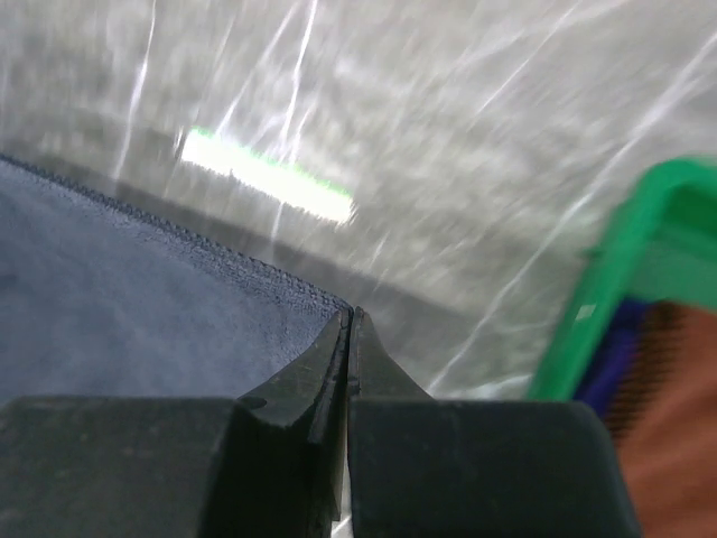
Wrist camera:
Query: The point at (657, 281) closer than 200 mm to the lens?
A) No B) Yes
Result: A)
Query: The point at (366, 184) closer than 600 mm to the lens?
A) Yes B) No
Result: A)
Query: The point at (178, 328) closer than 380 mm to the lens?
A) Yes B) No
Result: A)
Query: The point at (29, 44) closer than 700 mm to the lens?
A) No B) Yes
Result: B)
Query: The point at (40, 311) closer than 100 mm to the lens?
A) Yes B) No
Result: B)
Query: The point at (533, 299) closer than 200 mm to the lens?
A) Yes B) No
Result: B)
